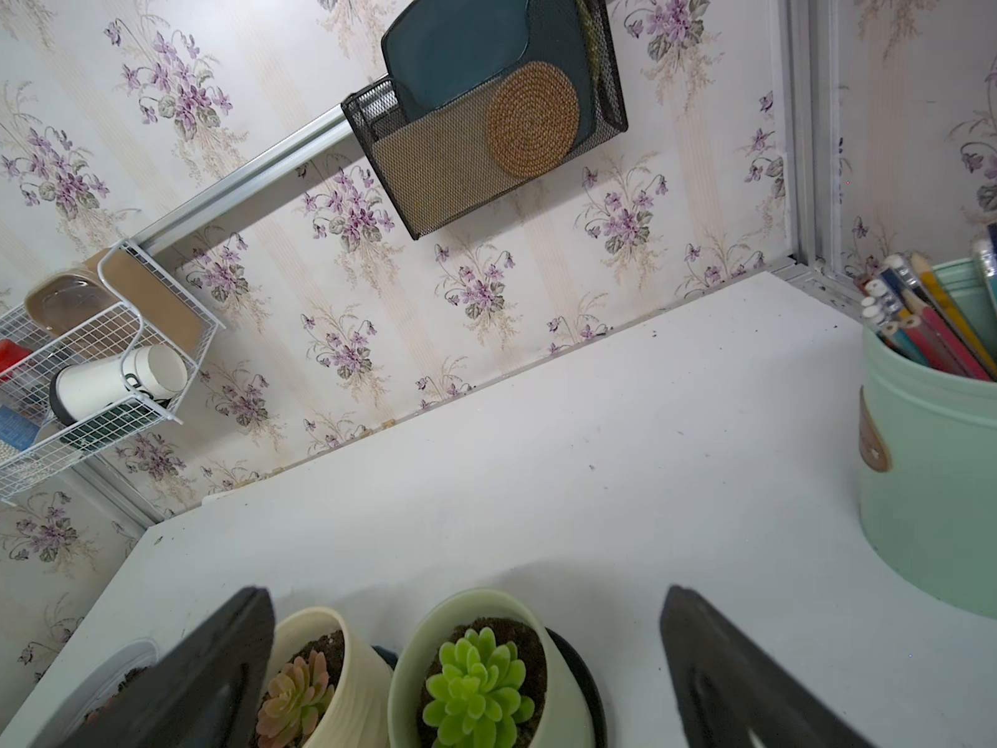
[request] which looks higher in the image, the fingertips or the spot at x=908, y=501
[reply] The spot at x=908, y=501.
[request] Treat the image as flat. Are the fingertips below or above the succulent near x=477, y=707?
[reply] Above.
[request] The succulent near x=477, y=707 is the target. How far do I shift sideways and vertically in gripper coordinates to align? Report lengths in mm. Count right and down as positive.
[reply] [9, 161]
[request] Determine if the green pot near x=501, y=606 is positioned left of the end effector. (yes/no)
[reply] No.
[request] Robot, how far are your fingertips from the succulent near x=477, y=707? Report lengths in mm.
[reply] 173
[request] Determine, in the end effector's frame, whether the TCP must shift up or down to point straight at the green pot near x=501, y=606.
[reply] down
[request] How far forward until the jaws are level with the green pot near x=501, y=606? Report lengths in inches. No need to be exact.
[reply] 4
